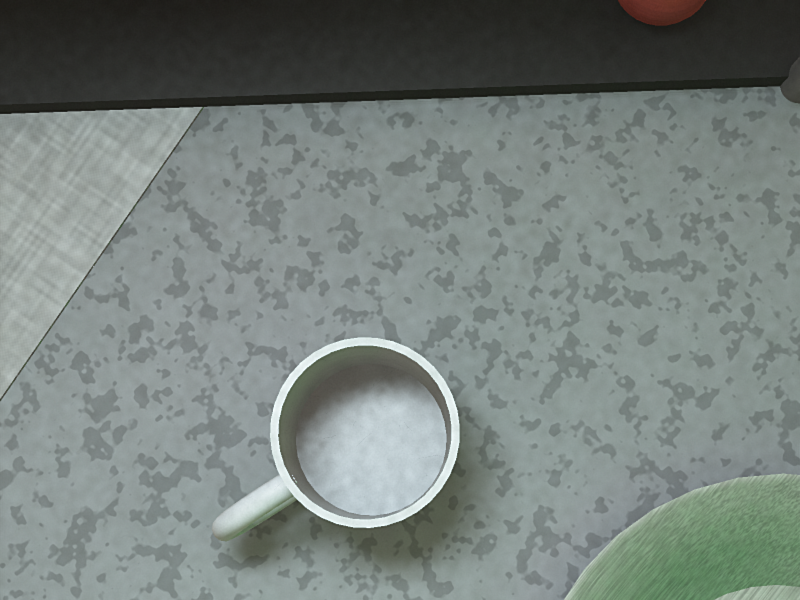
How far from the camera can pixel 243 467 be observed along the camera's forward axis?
56.1 cm

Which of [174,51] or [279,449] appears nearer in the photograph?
[279,449]

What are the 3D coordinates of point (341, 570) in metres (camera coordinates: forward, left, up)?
(0.555, 0.025, -0.115)

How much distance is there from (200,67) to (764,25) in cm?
24.7

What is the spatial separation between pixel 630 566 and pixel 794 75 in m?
0.220

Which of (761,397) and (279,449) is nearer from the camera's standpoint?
(279,449)

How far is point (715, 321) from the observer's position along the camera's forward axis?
569mm

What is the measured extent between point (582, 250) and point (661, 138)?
0.062 metres

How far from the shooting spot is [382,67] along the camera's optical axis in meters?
0.569

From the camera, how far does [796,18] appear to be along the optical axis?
0.571 metres

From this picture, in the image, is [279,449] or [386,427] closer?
[279,449]

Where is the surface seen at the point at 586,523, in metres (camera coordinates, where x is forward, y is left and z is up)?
(0.557, -0.080, -0.095)

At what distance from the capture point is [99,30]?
0.573 m

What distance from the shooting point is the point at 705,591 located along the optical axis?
21.51 inches

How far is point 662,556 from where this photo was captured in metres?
0.540

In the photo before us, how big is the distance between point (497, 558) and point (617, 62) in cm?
22.0

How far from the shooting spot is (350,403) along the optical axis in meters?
0.561
